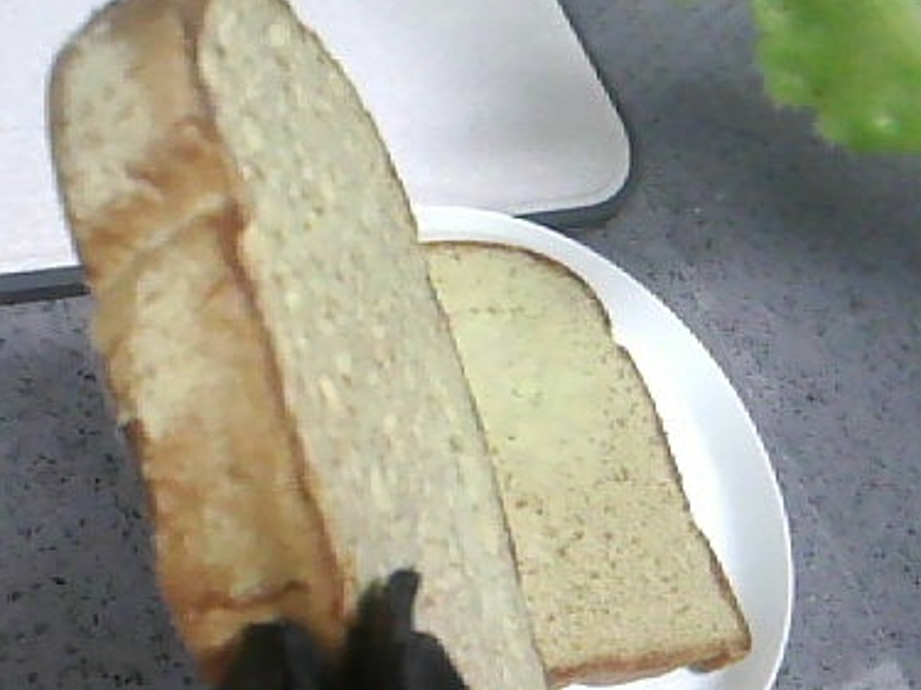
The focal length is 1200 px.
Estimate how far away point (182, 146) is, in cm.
11.6
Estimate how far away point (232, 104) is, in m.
0.121
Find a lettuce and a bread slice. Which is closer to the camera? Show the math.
Lettuce: at (878, 6), depth ≈ 31.1 cm
Bread slice: at (632, 600), depth ≈ 34.4 cm
Comparison: 31.1 < 34.4
Closer to the camera: lettuce
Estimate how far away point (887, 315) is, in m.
0.494
